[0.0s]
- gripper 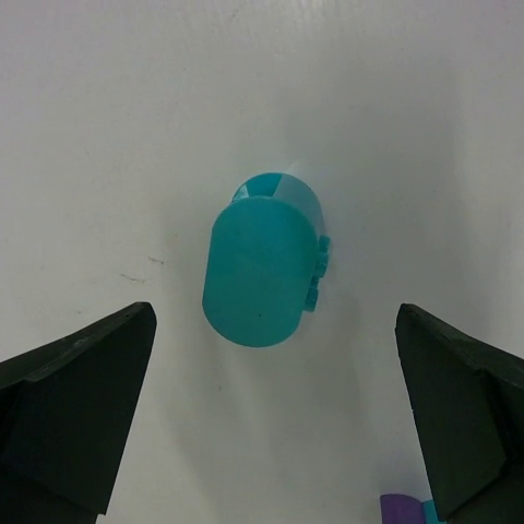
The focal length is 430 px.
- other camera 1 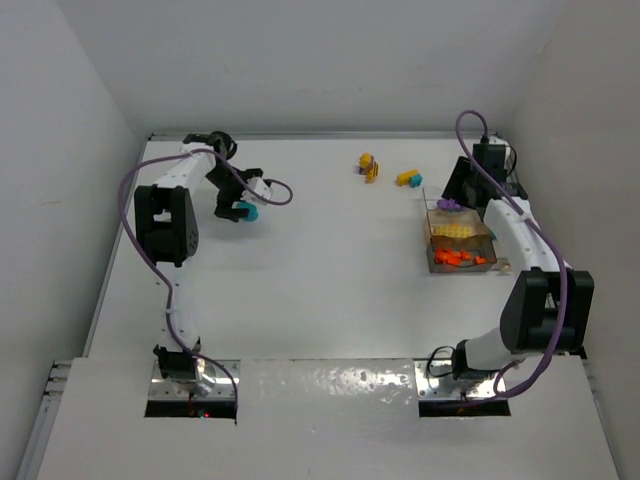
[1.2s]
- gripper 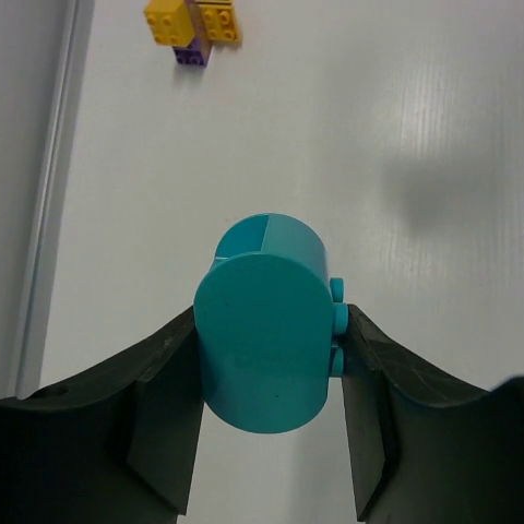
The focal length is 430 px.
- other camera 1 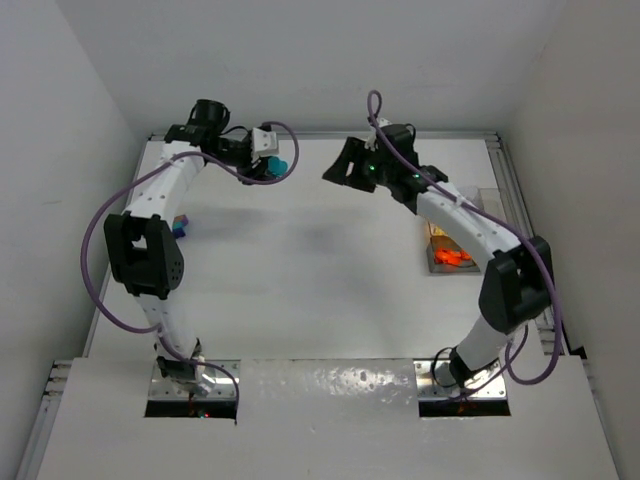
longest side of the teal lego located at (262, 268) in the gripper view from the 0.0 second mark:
3 inches.
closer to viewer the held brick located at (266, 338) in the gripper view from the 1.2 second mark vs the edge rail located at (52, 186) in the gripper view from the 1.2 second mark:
The held brick.
